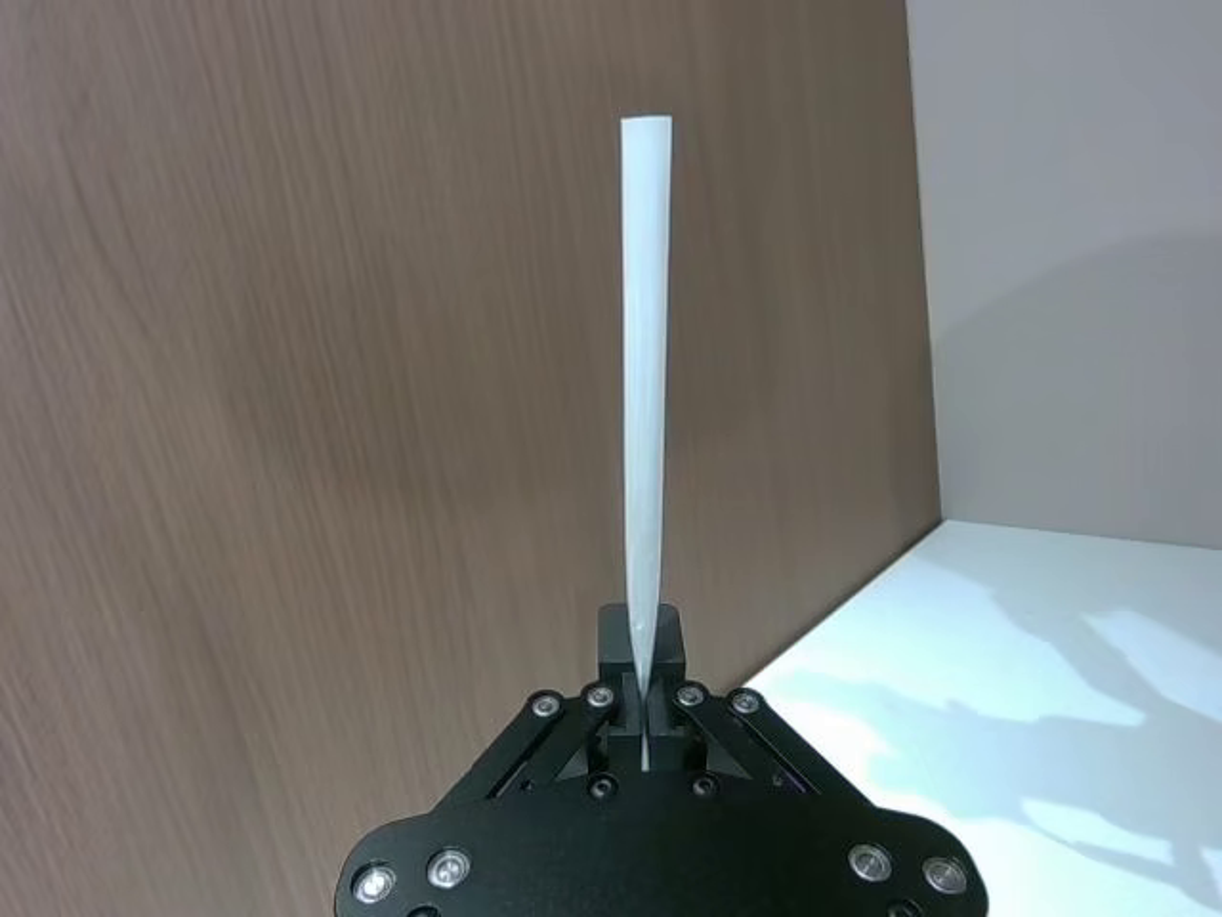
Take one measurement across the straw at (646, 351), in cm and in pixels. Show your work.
Physical size ≈ 11.7 cm
Edges: (646, 117), (646, 702)
Size in pixels = 702 - 117 = 585 px
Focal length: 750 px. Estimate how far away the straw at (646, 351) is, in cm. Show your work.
Distance = focal length × physical size / size in pixels = 750 × 11.7 / 585 = 15.0 cm
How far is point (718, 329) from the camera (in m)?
0.49
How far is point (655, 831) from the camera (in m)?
0.11
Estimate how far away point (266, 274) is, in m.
0.29
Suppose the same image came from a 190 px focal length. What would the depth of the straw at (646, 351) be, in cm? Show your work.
Distance = focal length × physical size / size in pixels = 190 × 11.7 / 585 = 3.8 cm
